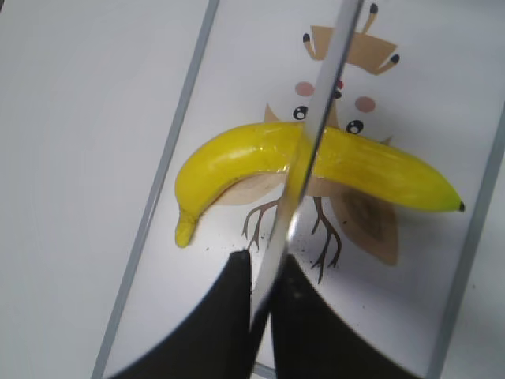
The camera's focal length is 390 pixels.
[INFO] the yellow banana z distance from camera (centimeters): 23.7
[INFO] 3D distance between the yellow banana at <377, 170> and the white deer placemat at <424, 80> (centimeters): 8.1
